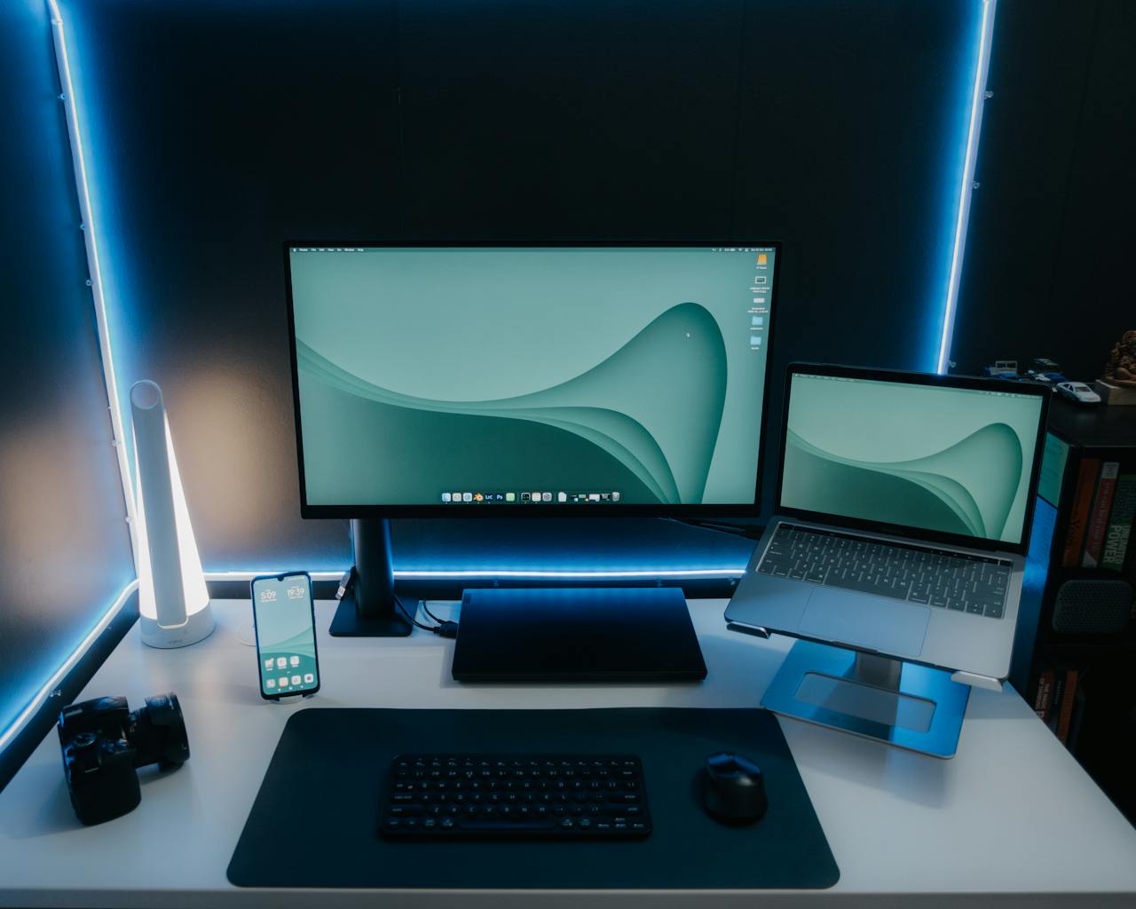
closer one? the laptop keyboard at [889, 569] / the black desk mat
the black desk mat
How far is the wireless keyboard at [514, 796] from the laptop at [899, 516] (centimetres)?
58 centimeters
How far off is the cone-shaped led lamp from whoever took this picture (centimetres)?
160 centimeters
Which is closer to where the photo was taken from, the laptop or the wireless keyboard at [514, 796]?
the wireless keyboard
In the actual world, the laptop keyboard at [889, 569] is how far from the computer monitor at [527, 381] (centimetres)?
49 centimeters
